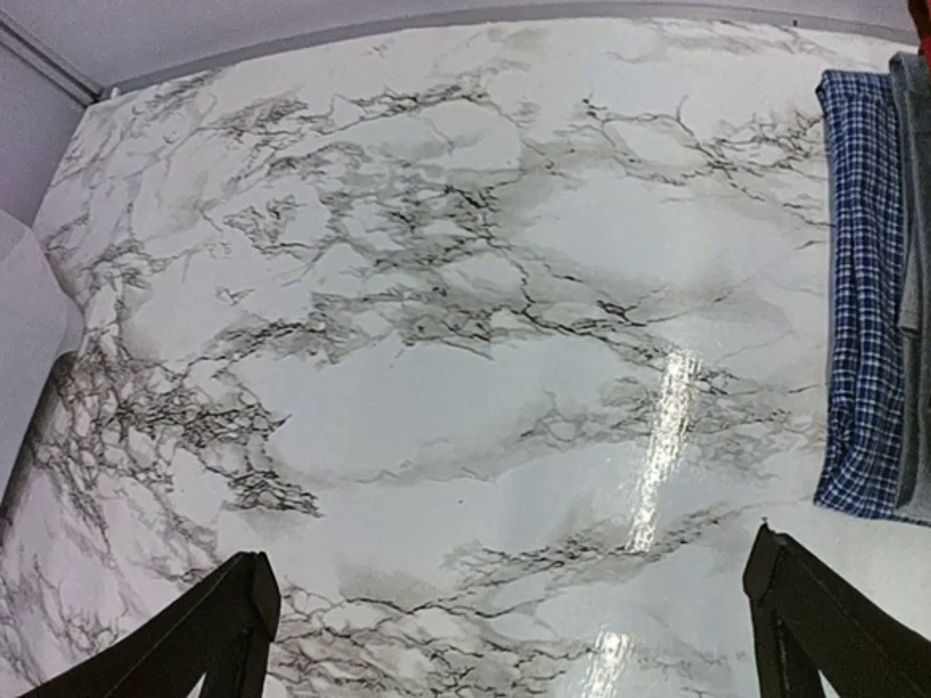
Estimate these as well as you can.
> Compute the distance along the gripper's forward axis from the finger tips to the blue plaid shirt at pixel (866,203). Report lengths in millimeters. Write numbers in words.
One hundred thirty-four millimetres.
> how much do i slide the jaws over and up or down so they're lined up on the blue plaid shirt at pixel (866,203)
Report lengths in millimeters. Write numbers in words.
Right: one hundred fifty-seven millimetres, up: forty-four millimetres.
